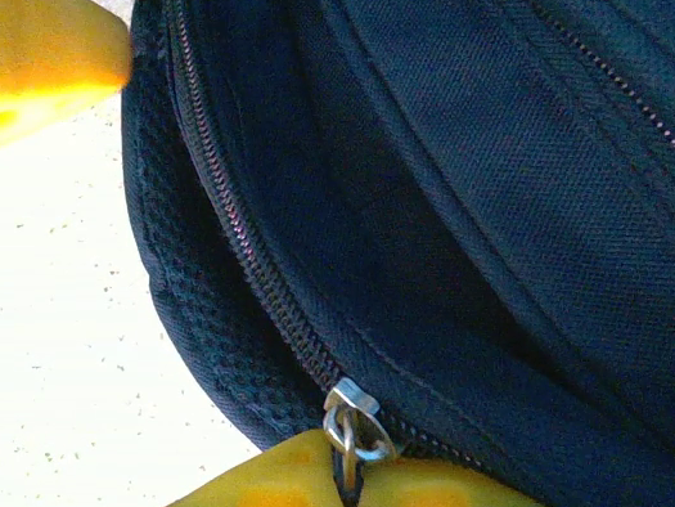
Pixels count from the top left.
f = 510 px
- What is the range offset of pixel [46, 281] behind pixel [584, 216]? Give it in cm. Return JSON.
- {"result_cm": 16.5}
- Let me know the depth of pixel [0, 377]. Give it in cm. Return JSON.
- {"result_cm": 25.1}
- How far is pixel [4, 72] from me, looking through this camera? Give it in cm. Return JSON.
- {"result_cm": 9.6}
- Measure the straight-line distance from pixel [584, 216] to pixel [548, 490]. Give it in cm. Return JSON.
- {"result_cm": 4.6}
- Give me the depth of pixel [169, 402]. Give it in cm. Return JSON.
- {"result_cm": 20.5}
- does the camera sit more than 20 centimeters from pixel [383, 162]
Return JSON.
- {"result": false}
- Pixel [46, 281] and pixel [383, 162]: distance? Give it in cm. Return JSON.
- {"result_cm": 21.1}
- Say the depth of pixel [548, 490]. Give it in cm. Return JSON.
- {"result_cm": 7.0}
